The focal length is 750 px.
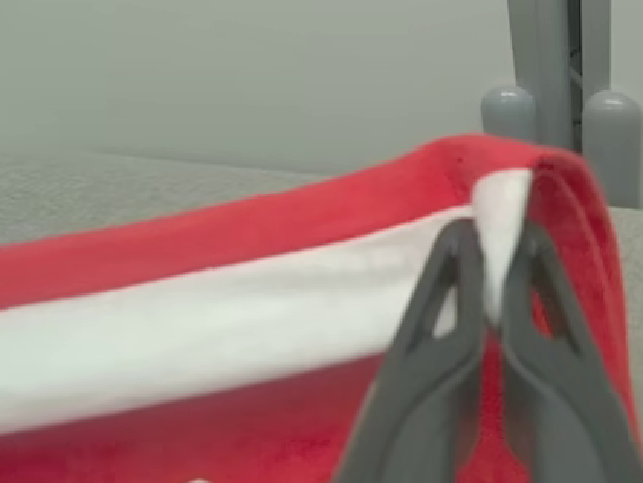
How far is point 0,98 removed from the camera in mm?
721

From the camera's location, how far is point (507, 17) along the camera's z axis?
441 millimetres

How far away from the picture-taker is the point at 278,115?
0.579m

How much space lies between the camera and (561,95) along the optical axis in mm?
464

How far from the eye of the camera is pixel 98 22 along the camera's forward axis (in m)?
0.599

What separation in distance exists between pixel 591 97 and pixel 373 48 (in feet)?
0.490

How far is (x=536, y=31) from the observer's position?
1.448 ft

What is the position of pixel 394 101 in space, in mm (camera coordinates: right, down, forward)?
(50, -98, 521)

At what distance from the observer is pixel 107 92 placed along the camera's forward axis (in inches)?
25.58

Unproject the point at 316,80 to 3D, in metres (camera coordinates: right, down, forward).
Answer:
(-0.003, -0.115, 0.540)

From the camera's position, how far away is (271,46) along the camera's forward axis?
0.538 meters

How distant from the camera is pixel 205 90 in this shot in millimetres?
596

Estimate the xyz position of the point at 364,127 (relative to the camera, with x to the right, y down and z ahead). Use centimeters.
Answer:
(3.0, -8.4, 54.8)
